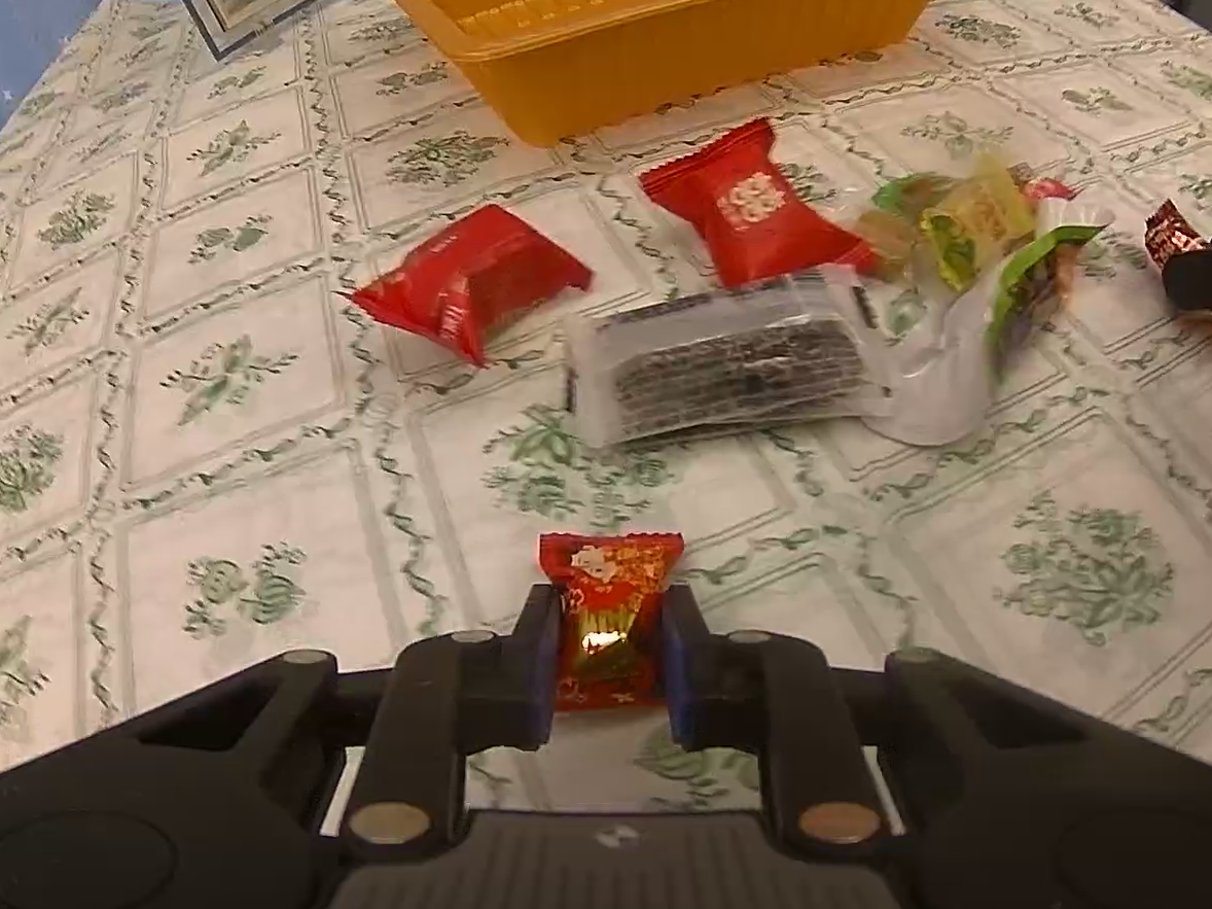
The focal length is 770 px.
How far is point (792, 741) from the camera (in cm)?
7.5
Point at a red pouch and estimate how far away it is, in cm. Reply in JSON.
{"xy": [489, 269], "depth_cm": 21.5}
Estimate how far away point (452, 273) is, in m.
0.211
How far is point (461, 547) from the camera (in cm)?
19.1
